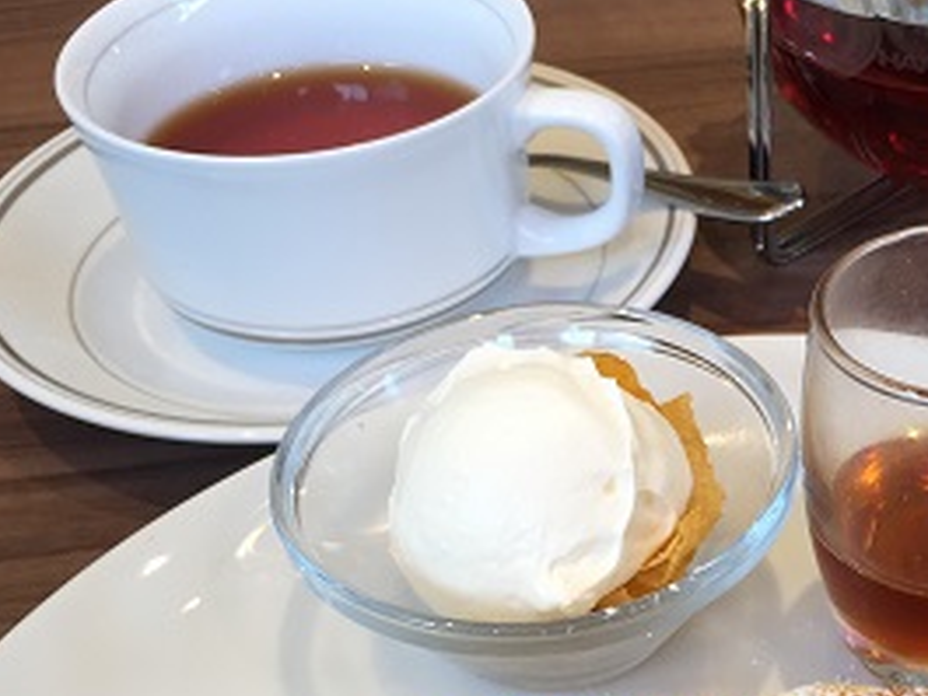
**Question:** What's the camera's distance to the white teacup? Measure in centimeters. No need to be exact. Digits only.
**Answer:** 50

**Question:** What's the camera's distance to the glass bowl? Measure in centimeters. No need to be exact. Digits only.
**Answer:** 50

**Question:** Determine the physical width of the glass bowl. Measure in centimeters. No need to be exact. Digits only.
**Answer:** 7

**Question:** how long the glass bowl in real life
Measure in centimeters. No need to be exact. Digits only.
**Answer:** 10

